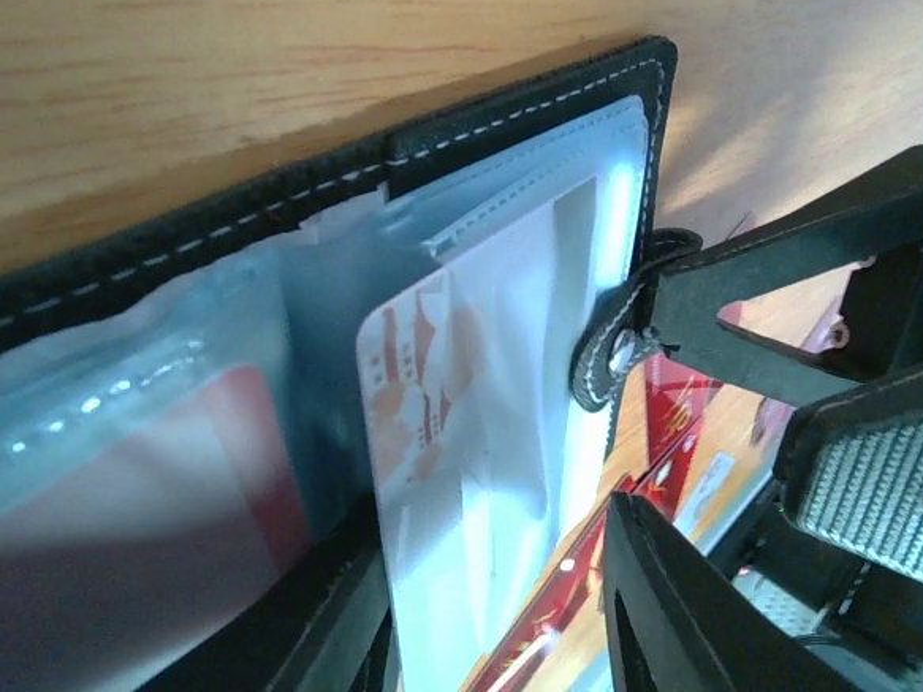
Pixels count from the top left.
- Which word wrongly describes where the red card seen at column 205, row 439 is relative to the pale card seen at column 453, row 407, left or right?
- right
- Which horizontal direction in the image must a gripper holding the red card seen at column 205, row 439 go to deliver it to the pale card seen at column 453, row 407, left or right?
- right
